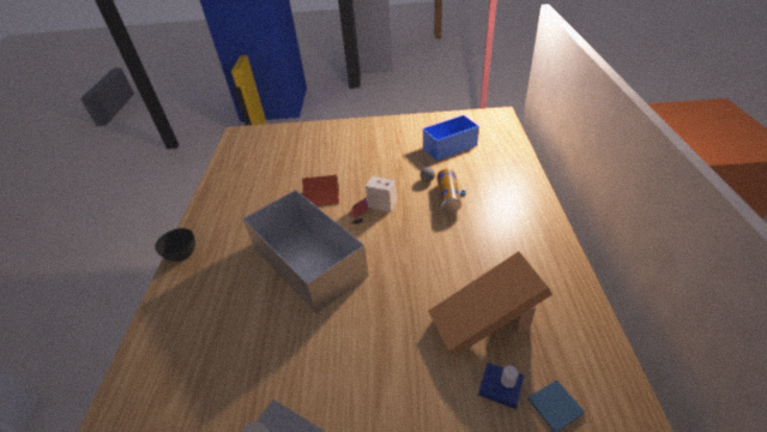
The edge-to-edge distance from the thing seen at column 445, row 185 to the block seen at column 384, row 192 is 11.4 centimeters.
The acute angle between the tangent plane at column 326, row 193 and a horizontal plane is 47°.
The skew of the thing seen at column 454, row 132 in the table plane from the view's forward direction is 67°.
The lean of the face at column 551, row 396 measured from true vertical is 90°.
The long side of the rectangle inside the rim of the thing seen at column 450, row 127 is 14.7 centimeters.
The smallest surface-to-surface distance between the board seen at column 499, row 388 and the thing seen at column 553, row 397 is 1.4 centimeters.
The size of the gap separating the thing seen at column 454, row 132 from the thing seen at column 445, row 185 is 10.9 centimeters.
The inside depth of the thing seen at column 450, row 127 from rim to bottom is 6.8 centimeters.
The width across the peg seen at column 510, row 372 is 2.5 centimeters.
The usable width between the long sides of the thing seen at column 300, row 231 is 14.4 centimeters.
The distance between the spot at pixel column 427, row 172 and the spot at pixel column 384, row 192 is 16.2 centimeters.
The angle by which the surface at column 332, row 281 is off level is 90°.
